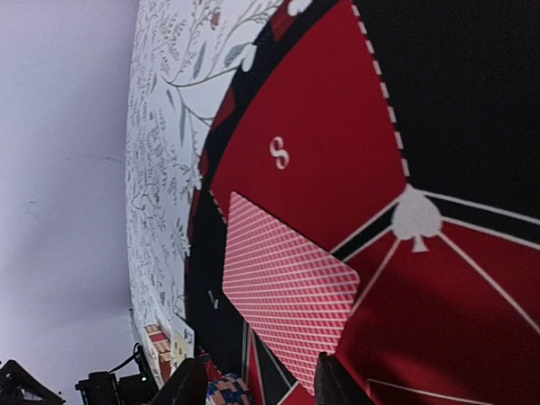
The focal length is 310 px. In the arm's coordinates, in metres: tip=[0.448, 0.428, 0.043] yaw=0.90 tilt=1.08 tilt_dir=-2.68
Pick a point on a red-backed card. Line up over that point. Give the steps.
Red-backed card: at (293, 292)
Spot straight below the gripper: (321, 347)
Offset right in the image ≈ -0.018 m
Offset up in the image ≈ 0.019 m
Image right, in the arm's axes = (cos(yaw), sin(yaw)) = (cos(0.90), sin(0.90)) = (0.622, 0.783)
Image up, in the arm's axes = (-sin(yaw), cos(yaw)) = (-0.783, 0.622)
Move = offset right · image right + offset up · image up = -0.018 · (0.622, 0.783) + 0.019 · (-0.783, 0.622) = (-0.026, -0.002) m
Goal = tip + move = (0.448, 0.428) + (-0.026, -0.002) = (0.422, 0.426) m
Length of the move = √((-0.026)² + (-0.002)²) = 0.026 m
Lined up to begin with (within 0.02 m)? 0.026 ≥ 0.02, so no
